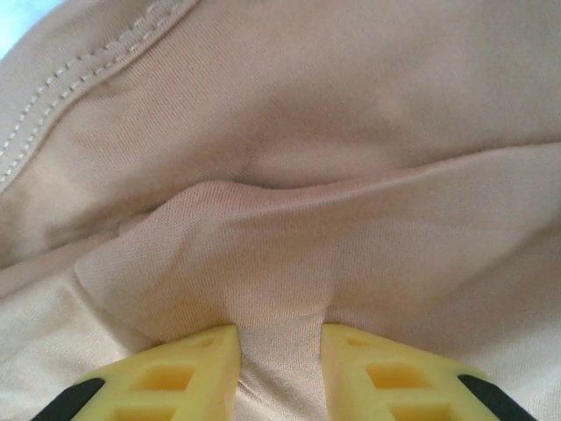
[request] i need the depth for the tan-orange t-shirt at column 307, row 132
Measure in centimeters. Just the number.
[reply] 7.3
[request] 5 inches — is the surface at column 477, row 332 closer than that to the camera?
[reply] Yes.
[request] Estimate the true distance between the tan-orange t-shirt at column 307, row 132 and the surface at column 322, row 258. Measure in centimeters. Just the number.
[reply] 2.9
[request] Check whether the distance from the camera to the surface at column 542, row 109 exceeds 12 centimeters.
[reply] No.
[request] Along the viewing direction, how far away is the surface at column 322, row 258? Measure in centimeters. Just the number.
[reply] 8.1
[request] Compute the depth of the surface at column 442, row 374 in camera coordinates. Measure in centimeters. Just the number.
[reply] 6.4
